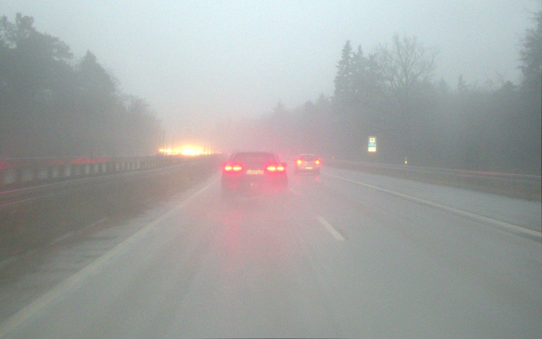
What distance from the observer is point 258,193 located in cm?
2570

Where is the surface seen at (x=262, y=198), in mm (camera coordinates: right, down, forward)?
(-167, 844, 25731)

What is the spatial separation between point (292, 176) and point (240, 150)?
1.55 m

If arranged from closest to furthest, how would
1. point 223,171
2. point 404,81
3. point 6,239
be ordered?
point 6,239
point 223,171
point 404,81

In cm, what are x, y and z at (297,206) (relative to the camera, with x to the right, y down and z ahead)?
(76, 106, 2568)

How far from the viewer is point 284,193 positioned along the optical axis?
1011 inches

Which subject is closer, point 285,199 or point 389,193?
point 285,199

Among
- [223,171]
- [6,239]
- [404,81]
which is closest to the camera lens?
[6,239]

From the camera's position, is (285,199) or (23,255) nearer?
(23,255)

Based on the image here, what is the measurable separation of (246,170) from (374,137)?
2154 inches

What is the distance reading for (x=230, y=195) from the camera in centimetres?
2557

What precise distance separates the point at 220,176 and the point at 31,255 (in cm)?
1286

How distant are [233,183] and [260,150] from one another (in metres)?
1.12

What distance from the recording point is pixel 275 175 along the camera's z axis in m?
25.7

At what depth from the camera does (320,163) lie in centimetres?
6458

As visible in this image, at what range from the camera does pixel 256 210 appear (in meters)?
25.7

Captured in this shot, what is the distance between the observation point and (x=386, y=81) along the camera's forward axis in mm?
79257

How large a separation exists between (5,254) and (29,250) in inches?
26.3

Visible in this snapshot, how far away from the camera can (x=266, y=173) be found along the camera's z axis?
84.3ft

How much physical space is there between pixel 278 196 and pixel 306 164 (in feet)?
128

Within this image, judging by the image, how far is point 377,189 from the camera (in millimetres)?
79574

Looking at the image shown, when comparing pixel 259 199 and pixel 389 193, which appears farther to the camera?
pixel 389 193

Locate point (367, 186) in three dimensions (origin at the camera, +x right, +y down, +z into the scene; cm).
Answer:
(812, 171, 7955)
